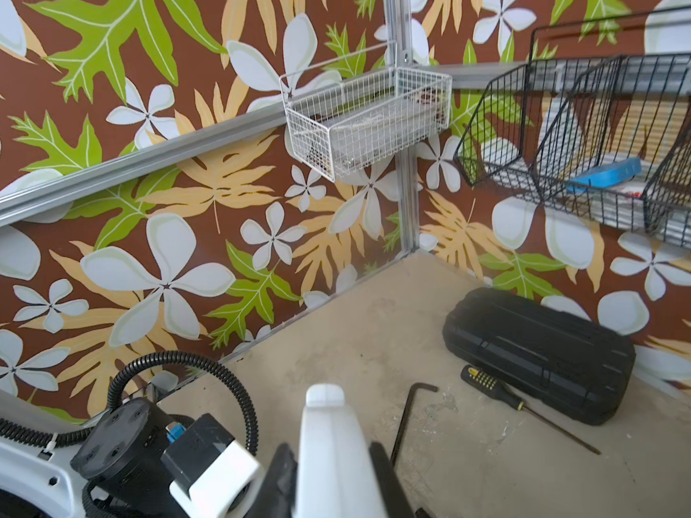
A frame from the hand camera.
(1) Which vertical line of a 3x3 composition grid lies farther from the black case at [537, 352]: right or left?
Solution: left
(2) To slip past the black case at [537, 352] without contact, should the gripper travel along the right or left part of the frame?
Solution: left
